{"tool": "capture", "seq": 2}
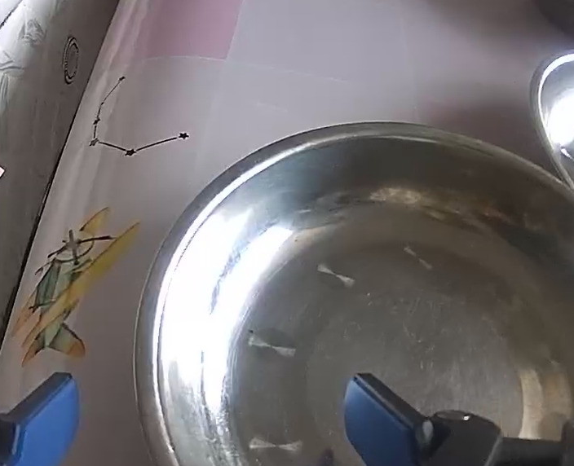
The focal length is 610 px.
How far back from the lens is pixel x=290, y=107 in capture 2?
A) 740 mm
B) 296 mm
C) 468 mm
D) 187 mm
B)
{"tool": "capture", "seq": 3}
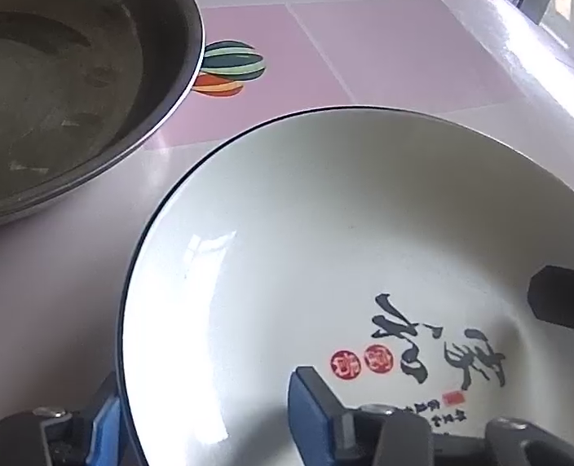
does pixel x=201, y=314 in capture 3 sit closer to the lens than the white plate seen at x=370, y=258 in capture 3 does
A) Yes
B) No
A)
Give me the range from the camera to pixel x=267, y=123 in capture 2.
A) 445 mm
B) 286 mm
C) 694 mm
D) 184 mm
B)
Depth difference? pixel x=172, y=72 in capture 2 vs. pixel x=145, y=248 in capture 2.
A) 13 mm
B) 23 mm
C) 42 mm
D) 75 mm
D)
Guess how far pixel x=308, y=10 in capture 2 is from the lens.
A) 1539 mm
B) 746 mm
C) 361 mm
C)
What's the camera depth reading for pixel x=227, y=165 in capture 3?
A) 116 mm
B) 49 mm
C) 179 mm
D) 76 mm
C)
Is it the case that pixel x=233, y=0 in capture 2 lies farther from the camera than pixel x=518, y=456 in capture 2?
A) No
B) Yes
B)
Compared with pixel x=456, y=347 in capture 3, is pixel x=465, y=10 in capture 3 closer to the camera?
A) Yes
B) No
B)
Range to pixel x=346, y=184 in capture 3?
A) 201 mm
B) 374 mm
A)
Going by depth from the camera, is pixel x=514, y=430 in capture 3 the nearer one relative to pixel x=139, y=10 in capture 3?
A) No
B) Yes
B)
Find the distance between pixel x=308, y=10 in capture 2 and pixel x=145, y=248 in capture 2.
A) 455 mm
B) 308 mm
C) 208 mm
C)
